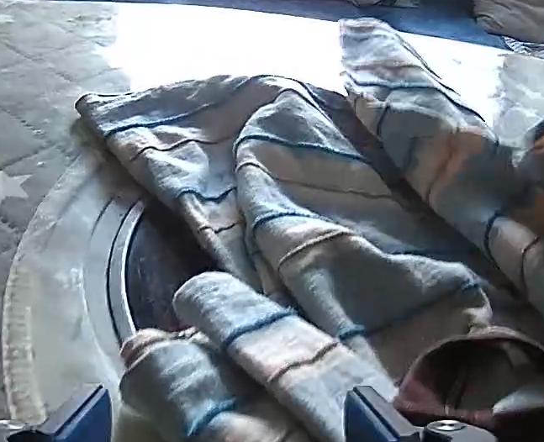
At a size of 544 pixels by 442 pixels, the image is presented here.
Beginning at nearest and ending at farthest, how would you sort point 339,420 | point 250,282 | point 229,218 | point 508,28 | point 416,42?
point 339,420 < point 250,282 < point 229,218 < point 416,42 < point 508,28

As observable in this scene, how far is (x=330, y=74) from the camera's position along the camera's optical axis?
463 mm

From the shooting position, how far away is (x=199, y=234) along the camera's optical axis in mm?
281

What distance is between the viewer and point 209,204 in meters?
0.30

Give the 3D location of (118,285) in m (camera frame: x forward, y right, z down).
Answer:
(0.255, -0.064, 0.027)

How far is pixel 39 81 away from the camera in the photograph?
38.2cm

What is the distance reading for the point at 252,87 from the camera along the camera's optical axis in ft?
1.21

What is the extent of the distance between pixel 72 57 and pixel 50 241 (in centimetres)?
20.5

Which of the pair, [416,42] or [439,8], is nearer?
[416,42]

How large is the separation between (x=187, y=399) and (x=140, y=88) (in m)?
0.26

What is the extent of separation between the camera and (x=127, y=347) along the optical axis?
0.20 m

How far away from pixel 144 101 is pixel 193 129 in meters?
0.04

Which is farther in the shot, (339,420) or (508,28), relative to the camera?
(508,28)

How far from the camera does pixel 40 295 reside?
239 millimetres

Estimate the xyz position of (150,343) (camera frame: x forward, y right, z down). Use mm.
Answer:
(196, -39, 39)

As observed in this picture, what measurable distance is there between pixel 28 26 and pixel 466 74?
37.2cm

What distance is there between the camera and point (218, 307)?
21.7 cm

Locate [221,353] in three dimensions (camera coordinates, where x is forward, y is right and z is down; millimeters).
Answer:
(207, -17, 45)

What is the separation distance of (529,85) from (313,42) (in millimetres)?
205

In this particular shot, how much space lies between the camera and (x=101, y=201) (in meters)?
0.30

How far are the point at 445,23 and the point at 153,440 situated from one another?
183.2 centimetres

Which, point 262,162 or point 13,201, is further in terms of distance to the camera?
point 262,162

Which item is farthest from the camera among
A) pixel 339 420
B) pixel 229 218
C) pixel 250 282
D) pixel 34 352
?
pixel 229 218
